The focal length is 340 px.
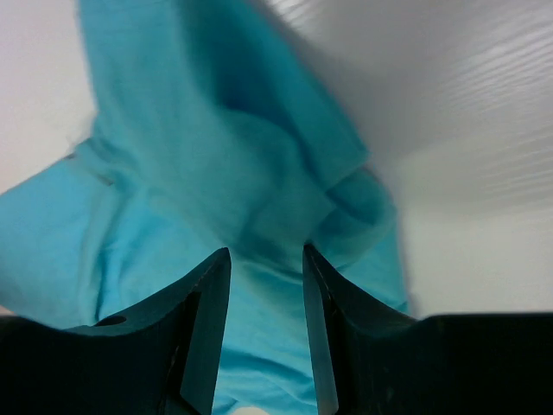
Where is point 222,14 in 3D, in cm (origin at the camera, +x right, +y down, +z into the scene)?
(-1.9, -6.6, 11.5)

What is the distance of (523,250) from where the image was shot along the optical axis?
15.8 centimetres

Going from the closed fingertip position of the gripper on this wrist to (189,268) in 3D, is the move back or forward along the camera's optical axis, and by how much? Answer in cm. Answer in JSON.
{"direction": "forward", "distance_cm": 6.8}

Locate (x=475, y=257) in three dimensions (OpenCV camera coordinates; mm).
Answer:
(98, 23, 168)

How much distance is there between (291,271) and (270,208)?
0.040 metres

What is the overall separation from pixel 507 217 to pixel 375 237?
2.25 inches

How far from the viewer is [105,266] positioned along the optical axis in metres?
0.247

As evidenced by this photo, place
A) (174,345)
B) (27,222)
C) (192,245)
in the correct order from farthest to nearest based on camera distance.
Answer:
(27,222), (192,245), (174,345)

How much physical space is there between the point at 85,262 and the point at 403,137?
23.0 cm

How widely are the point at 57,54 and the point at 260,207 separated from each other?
0.361ft

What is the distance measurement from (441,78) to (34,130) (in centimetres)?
19.8

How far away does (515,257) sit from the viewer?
162 millimetres

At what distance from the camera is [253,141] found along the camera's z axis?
0.134m

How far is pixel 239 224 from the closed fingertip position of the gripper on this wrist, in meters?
0.021

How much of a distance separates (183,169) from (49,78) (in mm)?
78

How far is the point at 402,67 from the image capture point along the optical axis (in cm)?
11.9

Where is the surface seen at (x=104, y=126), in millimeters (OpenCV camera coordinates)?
(-77, -37, 150)

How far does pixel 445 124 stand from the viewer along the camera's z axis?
128 millimetres

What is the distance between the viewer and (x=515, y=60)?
109 mm

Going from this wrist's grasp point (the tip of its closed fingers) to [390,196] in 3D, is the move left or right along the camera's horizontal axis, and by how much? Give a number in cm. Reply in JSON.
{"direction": "right", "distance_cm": 5.7}

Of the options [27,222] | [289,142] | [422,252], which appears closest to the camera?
[289,142]

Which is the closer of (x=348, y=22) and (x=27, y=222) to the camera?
(x=348, y=22)

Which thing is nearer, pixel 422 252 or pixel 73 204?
pixel 422 252

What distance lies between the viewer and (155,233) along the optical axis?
209mm

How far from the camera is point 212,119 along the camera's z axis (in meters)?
0.127

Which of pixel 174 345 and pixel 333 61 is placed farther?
pixel 333 61

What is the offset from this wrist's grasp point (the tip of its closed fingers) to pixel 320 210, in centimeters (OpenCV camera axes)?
(2.4, -1.9, 0.5)
